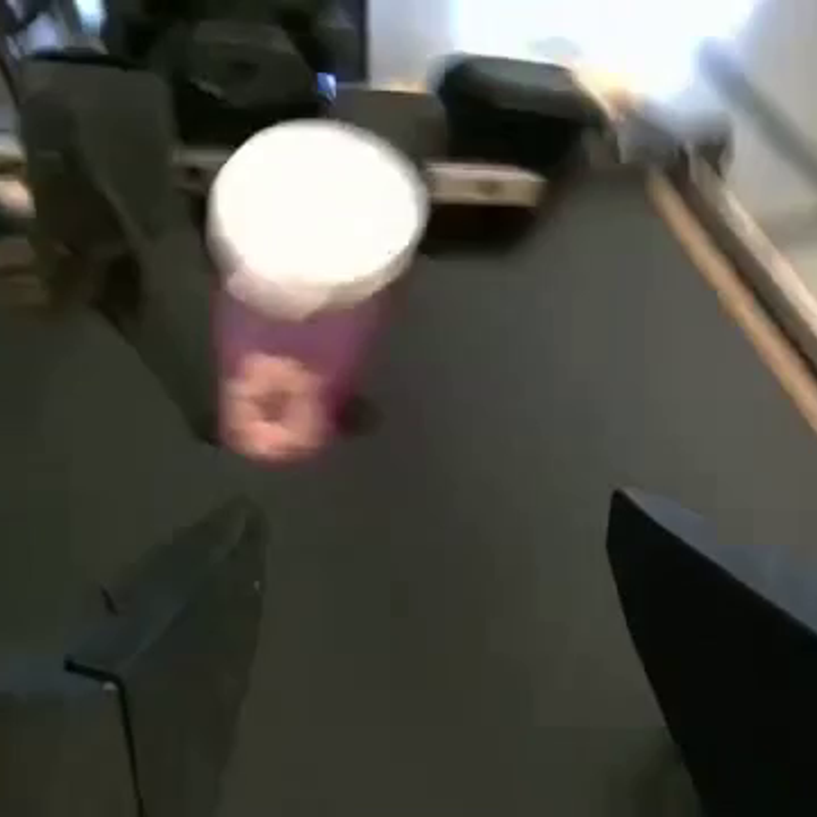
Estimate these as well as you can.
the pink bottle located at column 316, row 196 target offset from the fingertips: 2.0 cm to the left, 4.8 cm up, 0.2 cm forward
